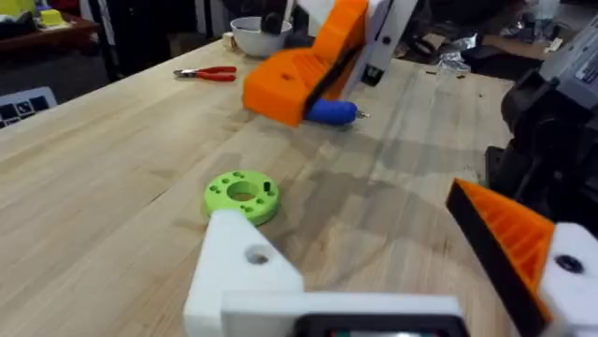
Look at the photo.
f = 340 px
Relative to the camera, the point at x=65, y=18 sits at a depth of 55.2 inches.
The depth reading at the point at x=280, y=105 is 7.8 inches.
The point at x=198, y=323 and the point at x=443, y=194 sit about 16.3 inches from each other.
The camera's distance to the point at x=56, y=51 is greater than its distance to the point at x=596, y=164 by 113.3 inches.
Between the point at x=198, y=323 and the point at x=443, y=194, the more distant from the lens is the point at x=443, y=194.
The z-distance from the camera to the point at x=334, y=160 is 19.8 inches.
